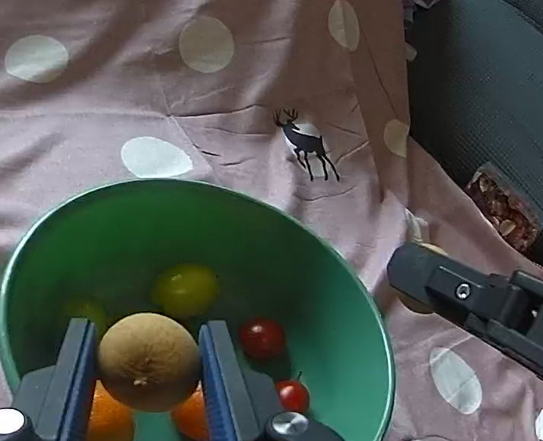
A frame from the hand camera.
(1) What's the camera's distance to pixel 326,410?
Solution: 26.7 centimetres
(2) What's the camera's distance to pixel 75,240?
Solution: 25.1 centimetres
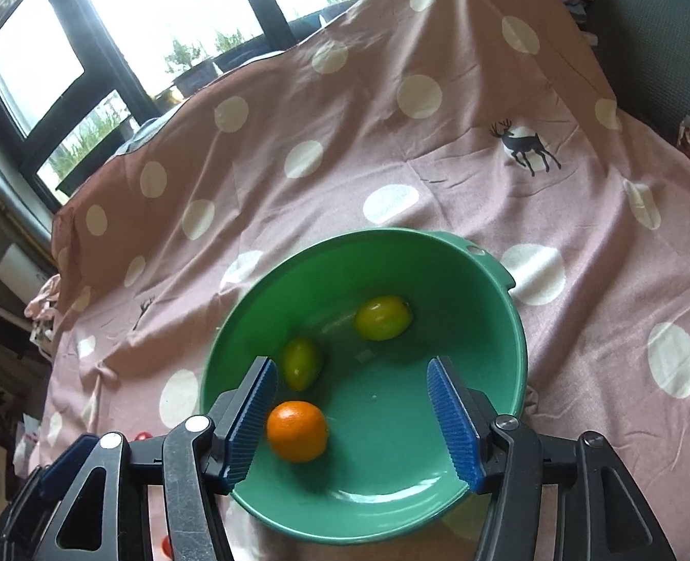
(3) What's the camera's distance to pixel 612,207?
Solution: 23.9 centimetres
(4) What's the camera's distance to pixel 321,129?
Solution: 45.6 centimetres
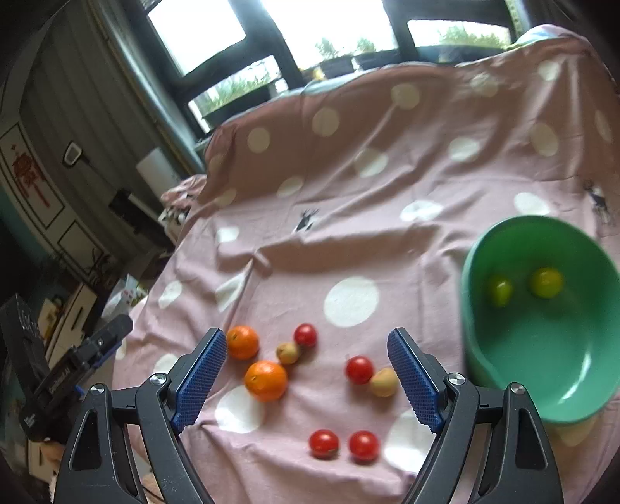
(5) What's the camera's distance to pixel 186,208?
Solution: 69.2 centimetres
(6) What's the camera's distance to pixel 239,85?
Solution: 99.0 centimetres
